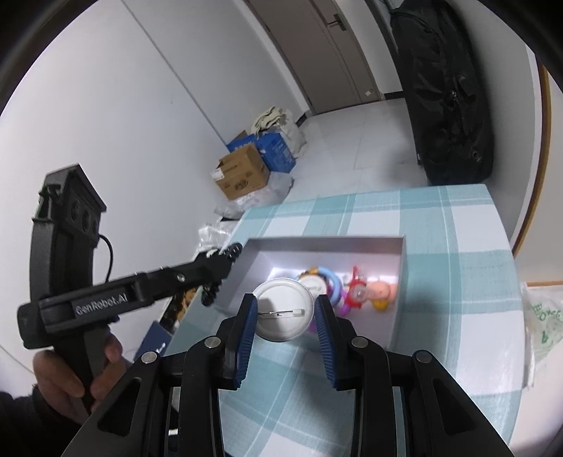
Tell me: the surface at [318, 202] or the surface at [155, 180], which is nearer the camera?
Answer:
the surface at [318, 202]
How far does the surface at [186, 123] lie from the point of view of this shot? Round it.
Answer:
104 cm
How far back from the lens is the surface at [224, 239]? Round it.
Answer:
112 cm
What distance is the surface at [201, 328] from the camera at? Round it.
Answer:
28 cm
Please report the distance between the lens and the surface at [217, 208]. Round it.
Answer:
126 cm
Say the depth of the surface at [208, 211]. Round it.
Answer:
122 cm
